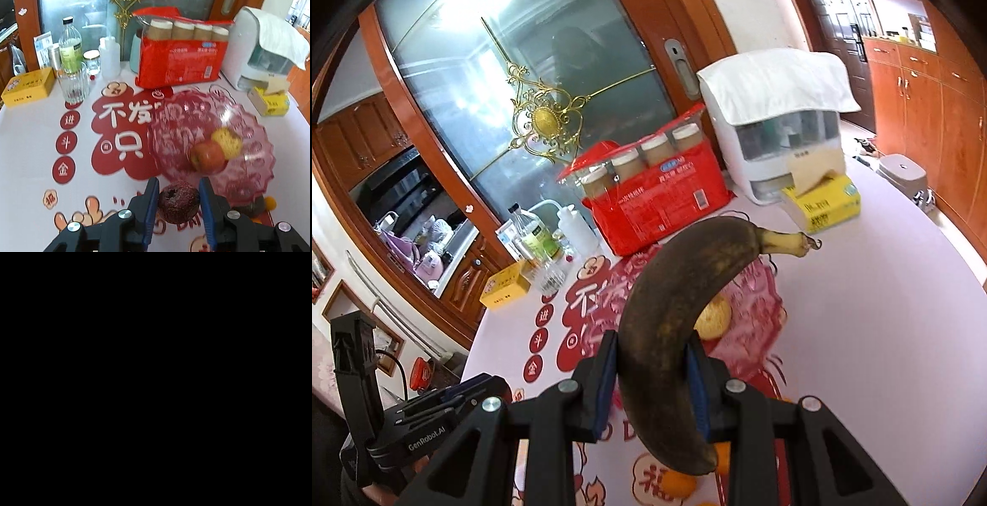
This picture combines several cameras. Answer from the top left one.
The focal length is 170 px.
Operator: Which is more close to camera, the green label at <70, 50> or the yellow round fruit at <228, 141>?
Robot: the yellow round fruit
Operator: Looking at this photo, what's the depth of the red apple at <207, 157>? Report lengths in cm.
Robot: approx. 29.8 centimetres
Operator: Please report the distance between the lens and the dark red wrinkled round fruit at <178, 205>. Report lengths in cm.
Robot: approx. 9.7 centimetres
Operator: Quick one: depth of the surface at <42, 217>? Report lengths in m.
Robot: approx. 0.240 metres
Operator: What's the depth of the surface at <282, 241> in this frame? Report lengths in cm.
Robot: approx. 4.4 centimetres
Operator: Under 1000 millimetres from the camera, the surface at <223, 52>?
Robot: yes
